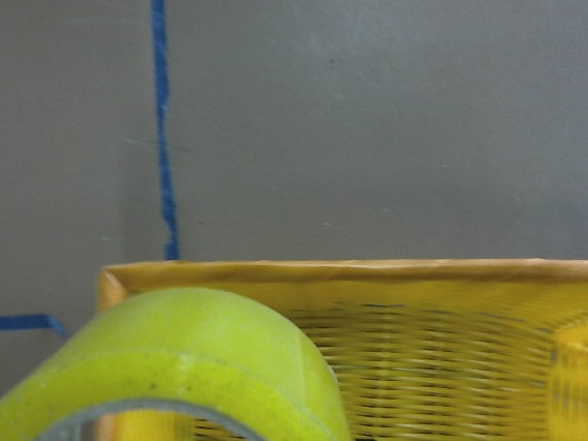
The spot at x=353, y=284 lies at roughly 24.7 cm from the camera.
The spot at x=533, y=236 lies at roughly 29.7 cm from the camera.
The spot at x=554, y=400 lies at roughly 28.2 cm from the camera.
The spot at x=320, y=213 lies at roughly 31.1 cm from the camera.
The spot at x=323, y=218 lies at roughly 31.0 cm from the camera.
The spot at x=164, y=172 lies at roughly 32.2 cm from the camera.
The estimated distance from the spot at x=323, y=218 to the spot at x=353, y=284 is 7.3 cm.
